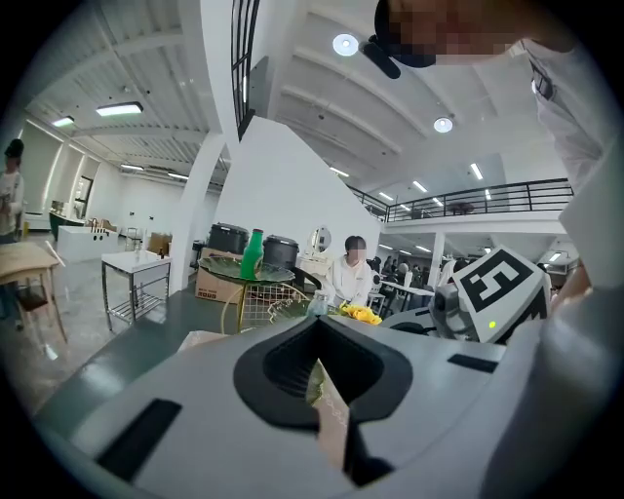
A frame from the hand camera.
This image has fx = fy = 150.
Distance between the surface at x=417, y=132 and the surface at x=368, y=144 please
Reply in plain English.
Somewhere around 219 cm.

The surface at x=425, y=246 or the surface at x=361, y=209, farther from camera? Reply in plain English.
The surface at x=425, y=246 is further away.

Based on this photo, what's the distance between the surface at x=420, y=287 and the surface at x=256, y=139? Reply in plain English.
417 cm

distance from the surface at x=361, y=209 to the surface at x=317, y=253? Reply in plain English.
roughly 169 cm

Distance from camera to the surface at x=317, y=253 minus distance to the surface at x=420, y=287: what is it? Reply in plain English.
The gap is 115 cm.

